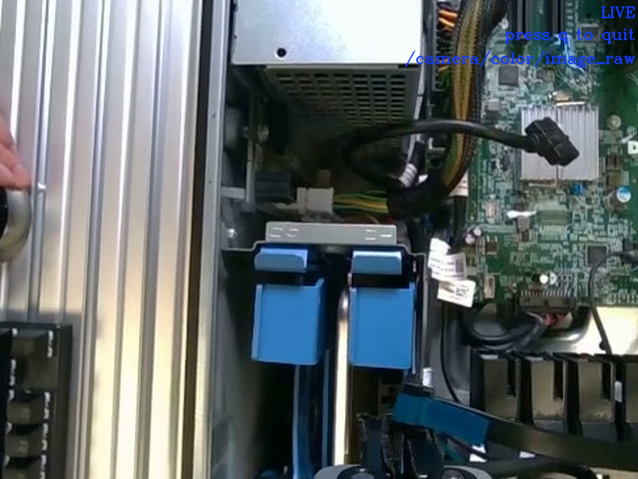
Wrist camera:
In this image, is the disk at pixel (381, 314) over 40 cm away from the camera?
no
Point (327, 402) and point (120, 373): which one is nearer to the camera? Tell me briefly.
point (327, 402)
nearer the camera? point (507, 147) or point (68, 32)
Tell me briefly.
Point (507, 147), it seems.
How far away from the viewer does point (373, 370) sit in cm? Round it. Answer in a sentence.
It's 17 cm away.
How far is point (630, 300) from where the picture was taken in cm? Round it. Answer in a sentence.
The depth is 29 cm.
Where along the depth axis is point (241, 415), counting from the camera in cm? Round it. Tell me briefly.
Depth: 20 cm.
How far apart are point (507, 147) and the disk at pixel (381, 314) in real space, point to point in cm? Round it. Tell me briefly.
Close to 18 cm.
